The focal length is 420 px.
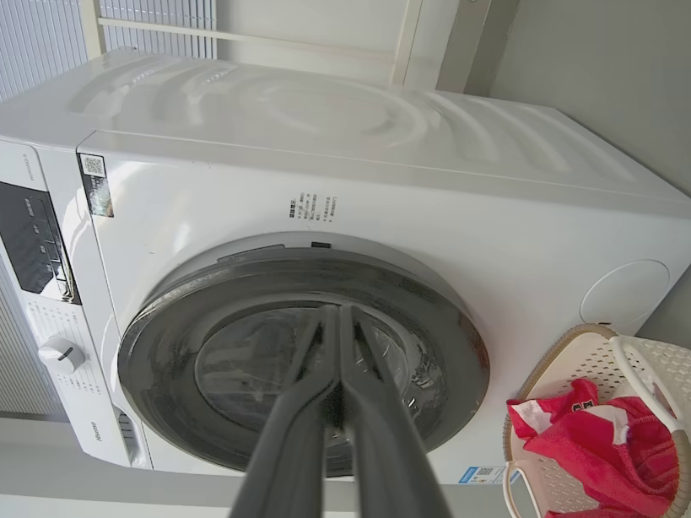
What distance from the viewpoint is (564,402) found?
1.905ft

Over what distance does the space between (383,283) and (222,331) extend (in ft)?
0.698

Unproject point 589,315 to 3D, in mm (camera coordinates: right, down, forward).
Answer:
(315, 75, 547)

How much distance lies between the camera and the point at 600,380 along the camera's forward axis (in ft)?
1.906

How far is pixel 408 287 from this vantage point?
443 mm

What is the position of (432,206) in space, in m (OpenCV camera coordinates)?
(0.090, -0.055, 0.449)

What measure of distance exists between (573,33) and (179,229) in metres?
0.841

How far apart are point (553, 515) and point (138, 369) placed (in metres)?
0.544

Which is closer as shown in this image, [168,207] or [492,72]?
[168,207]

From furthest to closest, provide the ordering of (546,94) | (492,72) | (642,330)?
(492,72) → (546,94) → (642,330)

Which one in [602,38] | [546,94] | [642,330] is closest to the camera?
[642,330]

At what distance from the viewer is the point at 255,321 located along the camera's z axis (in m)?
0.506

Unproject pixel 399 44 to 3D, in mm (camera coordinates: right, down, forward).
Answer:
(154, -630, 1263)

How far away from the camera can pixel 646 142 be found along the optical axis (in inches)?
24.98

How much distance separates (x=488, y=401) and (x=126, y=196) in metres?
0.572

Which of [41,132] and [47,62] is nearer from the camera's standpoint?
[41,132]

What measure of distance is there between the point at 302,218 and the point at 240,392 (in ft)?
0.969

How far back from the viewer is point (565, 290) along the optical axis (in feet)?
1.710

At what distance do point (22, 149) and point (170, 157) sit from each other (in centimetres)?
14.8

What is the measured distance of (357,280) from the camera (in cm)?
44.1

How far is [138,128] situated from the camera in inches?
17.92

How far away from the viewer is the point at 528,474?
613 millimetres

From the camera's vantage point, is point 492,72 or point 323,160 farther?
point 492,72
